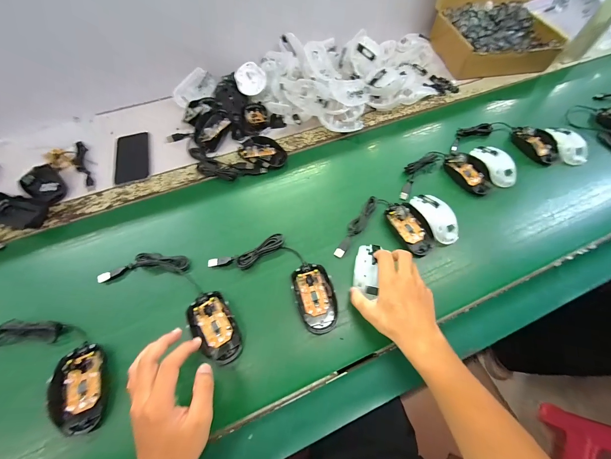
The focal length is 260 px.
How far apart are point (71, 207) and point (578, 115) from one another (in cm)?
109.8

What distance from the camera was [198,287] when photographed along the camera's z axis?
0.412m

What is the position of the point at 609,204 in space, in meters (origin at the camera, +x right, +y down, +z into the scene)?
(0.586, -0.048, 0.498)

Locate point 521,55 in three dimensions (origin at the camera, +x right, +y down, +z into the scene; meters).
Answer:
(0.526, -0.423, 0.629)

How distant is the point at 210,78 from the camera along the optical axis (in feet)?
2.036

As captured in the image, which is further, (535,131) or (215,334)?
(535,131)

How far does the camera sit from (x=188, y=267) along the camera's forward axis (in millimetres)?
430

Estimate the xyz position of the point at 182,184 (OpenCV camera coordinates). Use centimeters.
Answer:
(-24.1, -8.8, 50.6)

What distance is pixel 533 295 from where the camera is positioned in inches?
16.24

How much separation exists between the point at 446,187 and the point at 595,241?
0.266m

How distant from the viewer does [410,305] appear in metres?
0.323

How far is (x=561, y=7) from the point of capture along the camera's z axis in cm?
85.1

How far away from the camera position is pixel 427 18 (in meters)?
0.758

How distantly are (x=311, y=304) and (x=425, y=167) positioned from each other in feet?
1.199

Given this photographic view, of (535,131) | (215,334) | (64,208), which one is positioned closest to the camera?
(215,334)

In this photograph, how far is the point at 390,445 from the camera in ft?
1.557

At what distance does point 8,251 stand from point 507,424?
755 millimetres

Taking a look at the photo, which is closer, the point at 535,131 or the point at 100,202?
the point at 100,202

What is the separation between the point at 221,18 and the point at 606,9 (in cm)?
94.0

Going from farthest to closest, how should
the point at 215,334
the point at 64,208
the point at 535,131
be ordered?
the point at 535,131
the point at 64,208
the point at 215,334

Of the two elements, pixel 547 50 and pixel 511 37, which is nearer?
pixel 547 50

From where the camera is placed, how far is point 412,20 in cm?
77.2

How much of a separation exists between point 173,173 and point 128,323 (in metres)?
0.288
